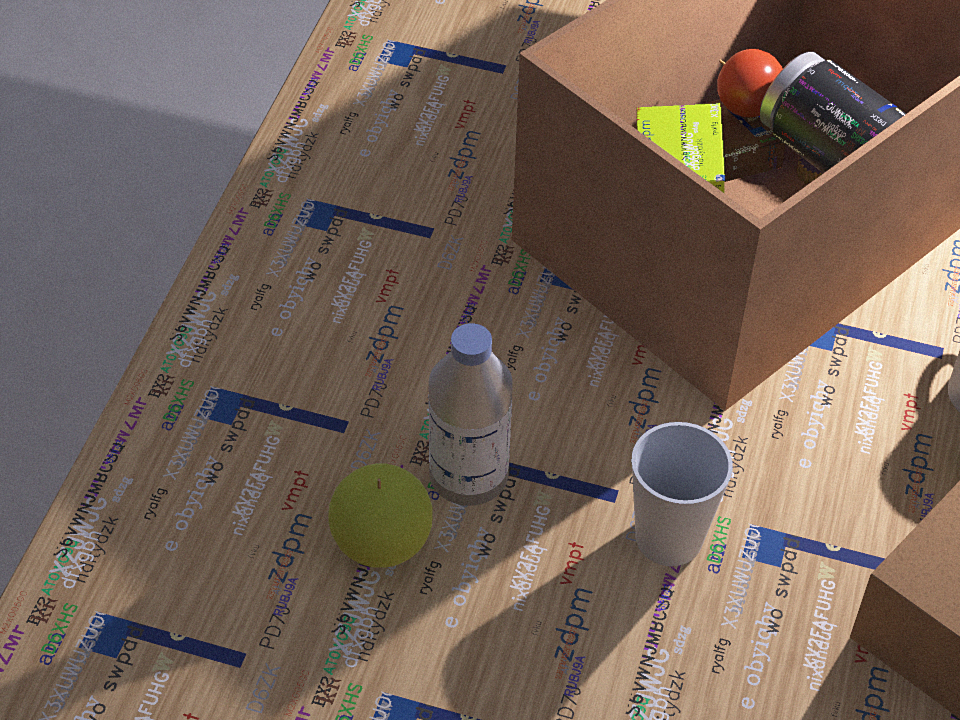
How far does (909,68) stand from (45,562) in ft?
2.91

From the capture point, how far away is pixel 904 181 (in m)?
1.51

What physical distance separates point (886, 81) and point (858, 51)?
3.9cm

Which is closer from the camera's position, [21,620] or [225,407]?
[21,620]

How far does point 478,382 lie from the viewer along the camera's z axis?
1.37 metres

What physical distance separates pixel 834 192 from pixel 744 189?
0.28 meters

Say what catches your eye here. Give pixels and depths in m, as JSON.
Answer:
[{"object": "bottle", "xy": [469, 419], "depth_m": 1.382}, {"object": "cup", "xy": [678, 476], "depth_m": 1.436}]

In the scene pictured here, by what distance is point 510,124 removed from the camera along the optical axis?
174.7 centimetres

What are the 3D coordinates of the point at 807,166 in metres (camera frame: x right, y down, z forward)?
(0.300, -0.177, 1.691)

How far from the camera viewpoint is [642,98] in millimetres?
1650

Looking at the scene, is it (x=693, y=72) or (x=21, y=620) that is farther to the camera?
(x=693, y=72)

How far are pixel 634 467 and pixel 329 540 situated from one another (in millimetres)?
253

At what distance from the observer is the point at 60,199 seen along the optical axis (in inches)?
105.49

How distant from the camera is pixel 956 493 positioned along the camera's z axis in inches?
54.11

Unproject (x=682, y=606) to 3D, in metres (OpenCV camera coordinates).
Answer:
(0.155, 0.189, 1.413)

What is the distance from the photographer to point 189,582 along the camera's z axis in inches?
55.88

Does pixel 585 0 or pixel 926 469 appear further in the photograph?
pixel 585 0

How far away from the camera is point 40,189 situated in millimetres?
2692
